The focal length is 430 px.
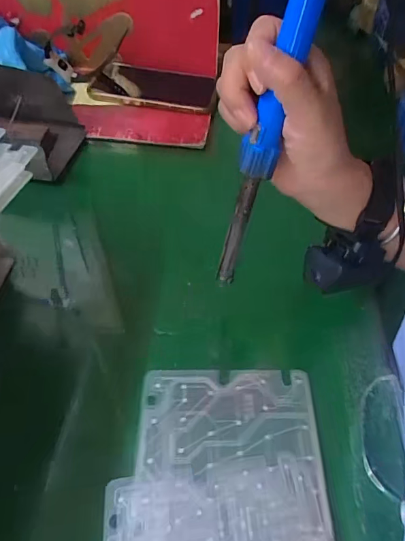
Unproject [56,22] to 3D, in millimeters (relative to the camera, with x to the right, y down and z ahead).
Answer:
(-195, -331, 552)

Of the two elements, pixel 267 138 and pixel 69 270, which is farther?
pixel 69 270

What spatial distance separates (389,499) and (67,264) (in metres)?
0.375

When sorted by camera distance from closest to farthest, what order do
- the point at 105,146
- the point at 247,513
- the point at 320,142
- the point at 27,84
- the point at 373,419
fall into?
the point at 320,142 → the point at 247,513 → the point at 373,419 → the point at 27,84 → the point at 105,146

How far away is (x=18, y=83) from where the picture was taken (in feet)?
1.485

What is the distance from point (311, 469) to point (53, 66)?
55.2 cm

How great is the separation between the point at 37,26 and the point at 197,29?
0.214 meters

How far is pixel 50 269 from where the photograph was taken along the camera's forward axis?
0.484 m

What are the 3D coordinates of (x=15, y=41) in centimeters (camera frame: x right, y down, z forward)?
(-22.2, -27.2, 50.0)

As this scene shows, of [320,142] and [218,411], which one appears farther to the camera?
[218,411]

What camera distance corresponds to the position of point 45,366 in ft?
1.566

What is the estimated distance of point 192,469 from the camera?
0.287 metres

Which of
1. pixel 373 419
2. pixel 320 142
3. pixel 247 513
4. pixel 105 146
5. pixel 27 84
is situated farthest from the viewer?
pixel 105 146

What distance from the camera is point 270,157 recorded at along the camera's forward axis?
0.258 meters

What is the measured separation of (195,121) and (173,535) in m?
0.433

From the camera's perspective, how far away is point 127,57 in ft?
1.900

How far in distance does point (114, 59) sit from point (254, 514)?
0.558 m

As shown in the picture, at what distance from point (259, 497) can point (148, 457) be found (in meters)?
0.073

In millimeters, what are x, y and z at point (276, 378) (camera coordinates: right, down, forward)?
(56, 78, 323)

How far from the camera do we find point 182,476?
0.285 metres

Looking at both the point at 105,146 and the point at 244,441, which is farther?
the point at 105,146

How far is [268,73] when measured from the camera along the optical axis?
8.45 inches

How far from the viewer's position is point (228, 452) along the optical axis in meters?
0.293
